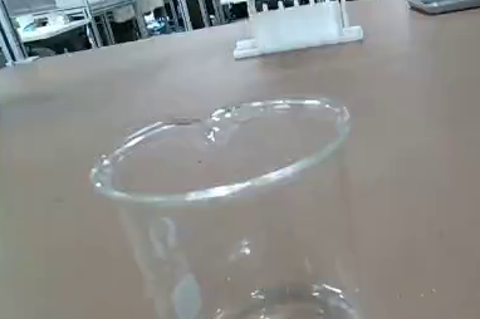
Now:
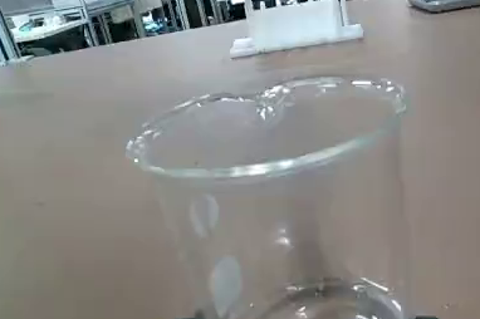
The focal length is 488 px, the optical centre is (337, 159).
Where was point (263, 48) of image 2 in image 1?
[266, 49]
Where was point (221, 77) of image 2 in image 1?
[224, 78]
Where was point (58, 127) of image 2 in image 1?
[67, 127]
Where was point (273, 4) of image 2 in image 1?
[275, 6]
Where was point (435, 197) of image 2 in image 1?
[426, 194]
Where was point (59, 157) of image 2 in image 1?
[70, 156]
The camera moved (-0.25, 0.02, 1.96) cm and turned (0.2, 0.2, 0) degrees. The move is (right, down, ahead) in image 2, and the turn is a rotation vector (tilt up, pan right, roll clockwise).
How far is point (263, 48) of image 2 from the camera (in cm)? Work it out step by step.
Same point in image 1: (266, 49)
Lens distortion: small
Corrected for the turn = (266, 49) rotated by (-0.2, -0.2, 0) degrees = (264, 51)
Shift in y = 51 - 48 = 3 px, too small to triangulate
Depth by eye ≈ 80.3 cm
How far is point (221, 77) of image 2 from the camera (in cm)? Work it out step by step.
Same point in image 1: (224, 78)
Lens distortion: small
Corrected for the turn = (224, 78) rotated by (-0.2, -0.2, 0) degrees = (222, 80)
Shift in y = 80 - 77 = 3 px, too small to triangulate
Depth by eye ≈ 68.6 cm
